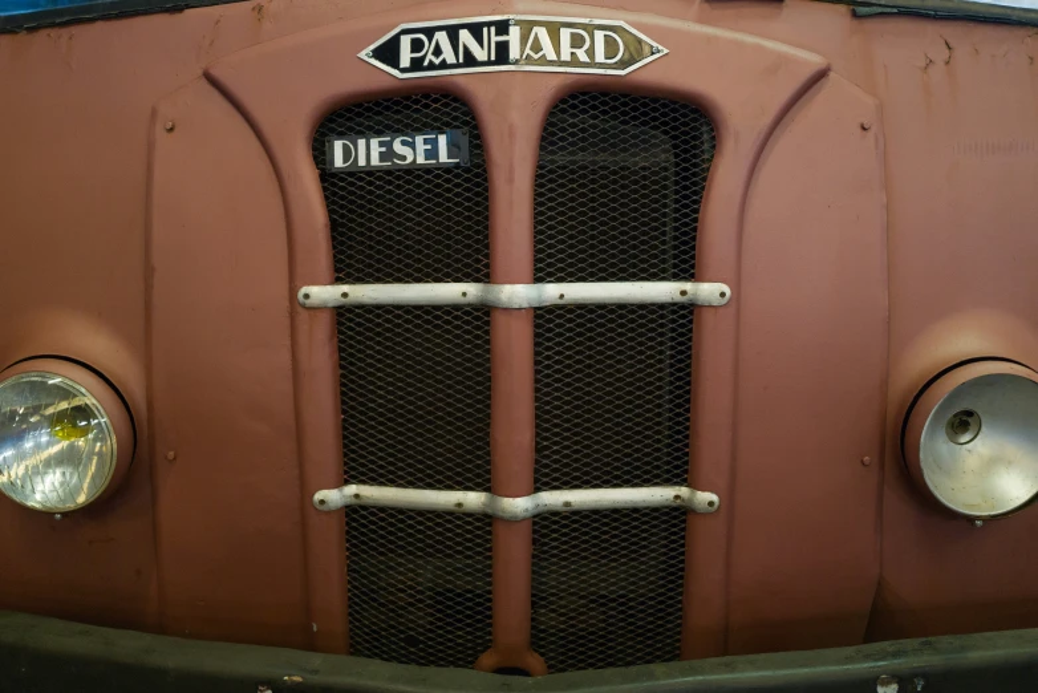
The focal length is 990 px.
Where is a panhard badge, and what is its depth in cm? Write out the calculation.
Location: (511, 45)
Edges: (360, 53), (660, 45)
Apparent size = sqrt((660 - 360)**2 + (53 - 45)**2) = 300 px
True size ~ 39.1 cm
Distance = focal length * true size / apparent size = 990 * 39.1 / 300 = 129.0 cm
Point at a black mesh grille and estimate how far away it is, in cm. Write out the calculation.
Location: (612, 372)
Edges: (600, 667), (624, 97)
Apparent size = sqrt((624 - 600)**2 + (667 - 97)**2) = 571 px
True size ~ 80.6 cm
Distance = focal length * true size / apparent size = 990 * 80.6 / 571 = 139.7 cm
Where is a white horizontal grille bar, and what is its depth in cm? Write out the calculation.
Location: (520, 294)
Edges: (297, 294), (728, 290)
Apparent size = sqrt((728 - 297)**2 + (294 - 290)**2) = 431 px
True size ~ 57.3 cm
Distance = focal length * true size / apparent size = 990 * 57.3 / 431 = 131.6 cm
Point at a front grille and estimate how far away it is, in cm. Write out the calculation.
Location: (576, 372)
Edges: (485, 651), (560, 101)
Apparent size = sqrt((560 - 485)**2 + (651 - 101)**2) = 555 px
True size ~ 79.2 cm
Distance = focal length * true size / apparent size = 990 * 79.2 / 555 = 141.3 cm
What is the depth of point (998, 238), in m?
1.373
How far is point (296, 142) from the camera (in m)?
1.338
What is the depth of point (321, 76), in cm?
132.2
